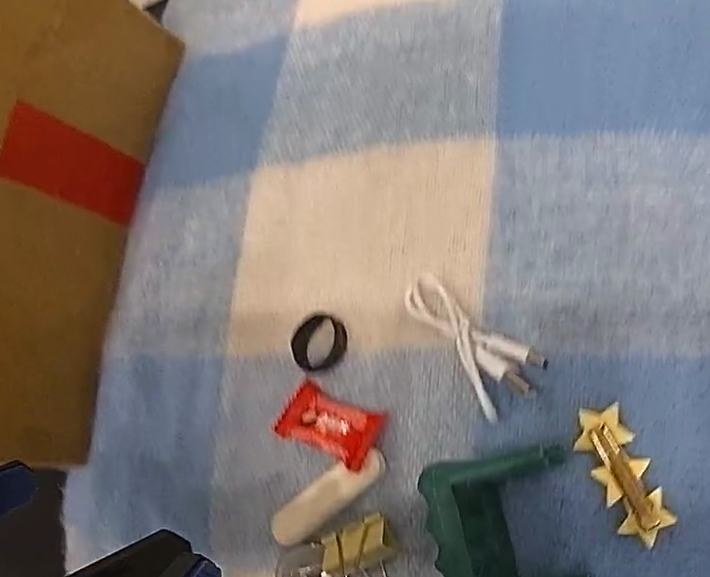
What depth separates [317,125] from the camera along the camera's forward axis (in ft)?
1.011

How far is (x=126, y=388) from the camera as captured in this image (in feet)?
1.040

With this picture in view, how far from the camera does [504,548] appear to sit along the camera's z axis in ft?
0.643

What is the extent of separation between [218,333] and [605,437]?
0.195m

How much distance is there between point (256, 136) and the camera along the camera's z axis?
32.5 cm

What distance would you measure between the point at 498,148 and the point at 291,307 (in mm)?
122

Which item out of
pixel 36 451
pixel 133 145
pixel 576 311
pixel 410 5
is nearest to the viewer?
pixel 576 311

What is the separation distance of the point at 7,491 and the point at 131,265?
16.9cm

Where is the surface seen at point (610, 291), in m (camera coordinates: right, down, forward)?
(0.102, -0.001, 0.219)

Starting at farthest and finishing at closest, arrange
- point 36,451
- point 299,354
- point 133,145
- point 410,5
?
1. point 133,145
2. point 410,5
3. point 36,451
4. point 299,354

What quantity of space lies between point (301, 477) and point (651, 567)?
157 mm

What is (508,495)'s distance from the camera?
0.704 ft

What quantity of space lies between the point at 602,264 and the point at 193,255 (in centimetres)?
21.3

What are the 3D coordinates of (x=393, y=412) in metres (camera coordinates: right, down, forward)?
(0.016, 0.052, 0.246)

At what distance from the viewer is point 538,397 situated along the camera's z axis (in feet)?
0.724

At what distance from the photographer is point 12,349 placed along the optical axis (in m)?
0.276

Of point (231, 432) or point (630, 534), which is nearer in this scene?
point (630, 534)

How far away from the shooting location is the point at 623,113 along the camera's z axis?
0.781 feet

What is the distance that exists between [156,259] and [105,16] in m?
0.160

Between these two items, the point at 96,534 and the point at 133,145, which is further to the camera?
the point at 133,145

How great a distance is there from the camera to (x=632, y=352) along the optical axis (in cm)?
20.9

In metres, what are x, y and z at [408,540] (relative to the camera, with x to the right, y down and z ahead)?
(0.020, 0.105, 0.228)

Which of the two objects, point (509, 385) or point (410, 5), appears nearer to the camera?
point (509, 385)
